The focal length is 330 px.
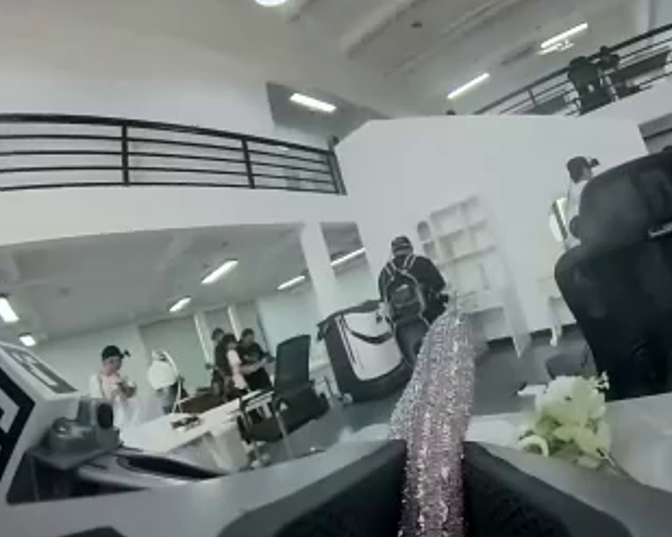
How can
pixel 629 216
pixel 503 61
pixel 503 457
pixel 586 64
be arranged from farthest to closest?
pixel 503 61 > pixel 586 64 > pixel 629 216 > pixel 503 457

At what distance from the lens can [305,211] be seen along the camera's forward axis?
453.3 centimetres

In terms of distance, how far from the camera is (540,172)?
3.05 metres

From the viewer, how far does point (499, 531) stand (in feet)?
0.22

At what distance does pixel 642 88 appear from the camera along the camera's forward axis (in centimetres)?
280.5

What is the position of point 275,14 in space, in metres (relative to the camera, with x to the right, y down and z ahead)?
(-1.132, -3.830, 4.522)

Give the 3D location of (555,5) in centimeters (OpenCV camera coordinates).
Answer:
(293.6, -404.7, 342.8)

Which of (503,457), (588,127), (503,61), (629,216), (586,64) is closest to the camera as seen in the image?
(503,457)

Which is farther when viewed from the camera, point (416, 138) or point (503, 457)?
point (416, 138)

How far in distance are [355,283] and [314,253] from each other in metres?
0.88

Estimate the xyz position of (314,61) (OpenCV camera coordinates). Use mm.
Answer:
(-490, -3293, 4990)

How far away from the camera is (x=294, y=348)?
2.62 m

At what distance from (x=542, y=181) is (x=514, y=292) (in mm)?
1299

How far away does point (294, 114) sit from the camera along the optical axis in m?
5.11

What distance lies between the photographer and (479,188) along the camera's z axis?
3.55 m

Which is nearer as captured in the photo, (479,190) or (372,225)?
(479,190)

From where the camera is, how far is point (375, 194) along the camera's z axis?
15.096ft

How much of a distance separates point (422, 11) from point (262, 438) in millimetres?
5773

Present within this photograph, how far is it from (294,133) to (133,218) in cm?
271.4

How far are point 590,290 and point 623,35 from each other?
539.9 centimetres

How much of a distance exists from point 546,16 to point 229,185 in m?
5.09

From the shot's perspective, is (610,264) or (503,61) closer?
(610,264)

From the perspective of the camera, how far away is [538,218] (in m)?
3.09
